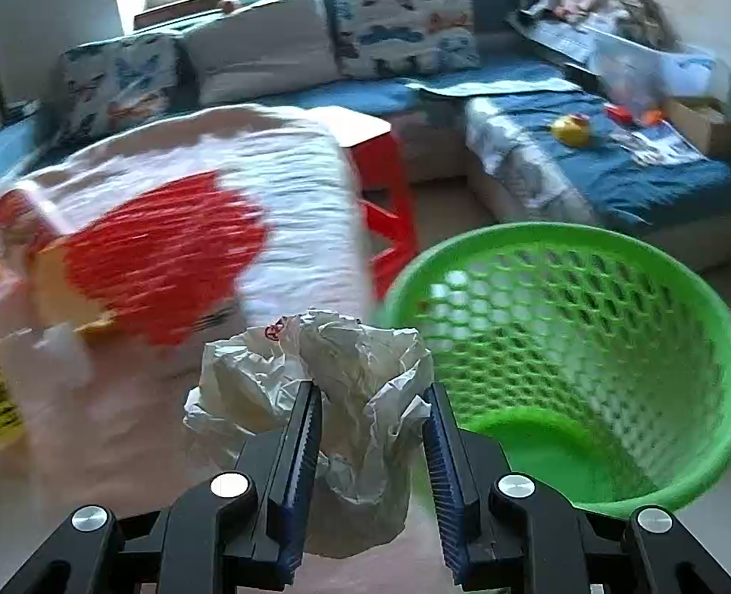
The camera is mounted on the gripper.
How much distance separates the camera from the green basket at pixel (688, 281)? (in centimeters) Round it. around 31 centimeters
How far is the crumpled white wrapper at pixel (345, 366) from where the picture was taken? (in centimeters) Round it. around 12 centimeters
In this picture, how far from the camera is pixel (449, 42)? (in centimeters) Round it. around 175 centimeters
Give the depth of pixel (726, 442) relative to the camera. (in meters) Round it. around 0.20 meters
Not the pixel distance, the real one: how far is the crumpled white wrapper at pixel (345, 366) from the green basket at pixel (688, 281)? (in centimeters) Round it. around 33 centimeters
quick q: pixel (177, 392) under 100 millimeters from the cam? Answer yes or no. no
